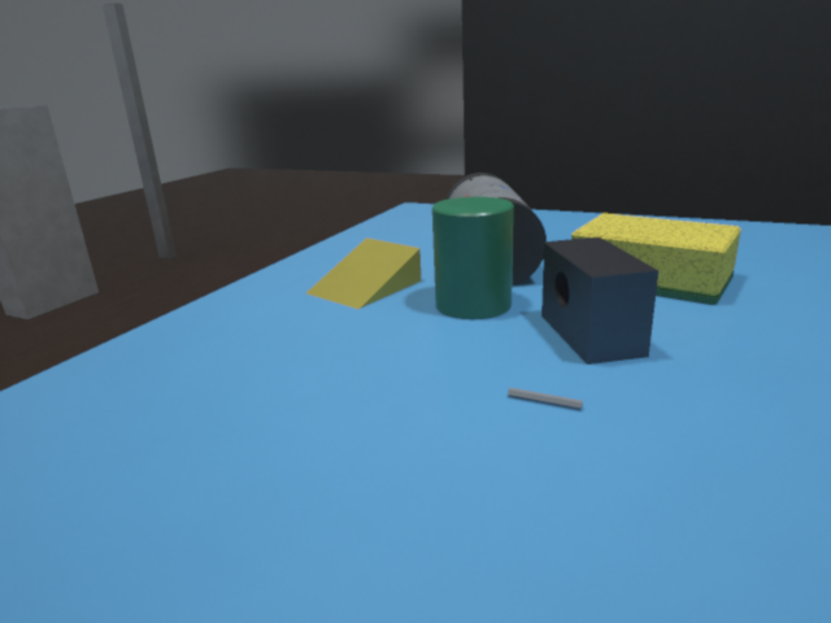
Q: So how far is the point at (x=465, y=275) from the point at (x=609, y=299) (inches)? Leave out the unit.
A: 3.7
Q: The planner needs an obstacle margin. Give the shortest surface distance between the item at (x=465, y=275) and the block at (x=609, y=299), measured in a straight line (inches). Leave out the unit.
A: 0.9
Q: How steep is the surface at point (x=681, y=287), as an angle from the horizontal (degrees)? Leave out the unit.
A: 87
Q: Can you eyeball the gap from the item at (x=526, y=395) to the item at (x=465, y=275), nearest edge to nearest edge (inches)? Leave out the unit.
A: 3.6
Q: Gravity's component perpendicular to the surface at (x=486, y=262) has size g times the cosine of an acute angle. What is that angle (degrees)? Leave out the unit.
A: 90
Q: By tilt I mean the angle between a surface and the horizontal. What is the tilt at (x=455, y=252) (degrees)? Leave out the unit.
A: 90
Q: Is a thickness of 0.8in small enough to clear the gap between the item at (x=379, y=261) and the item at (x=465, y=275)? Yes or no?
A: yes
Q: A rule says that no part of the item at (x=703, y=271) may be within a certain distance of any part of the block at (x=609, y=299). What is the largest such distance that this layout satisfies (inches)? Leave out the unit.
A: 1.7
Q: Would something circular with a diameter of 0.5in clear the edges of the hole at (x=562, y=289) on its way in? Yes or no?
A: yes
